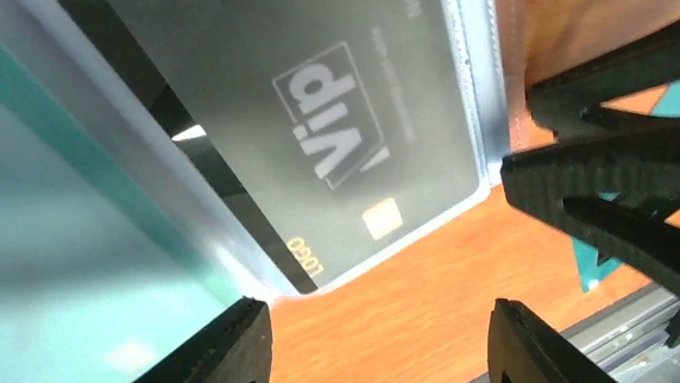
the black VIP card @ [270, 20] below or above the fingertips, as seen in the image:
above
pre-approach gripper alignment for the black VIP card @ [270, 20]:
18 millimetres left / 60 millimetres up
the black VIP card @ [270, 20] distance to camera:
74 millimetres
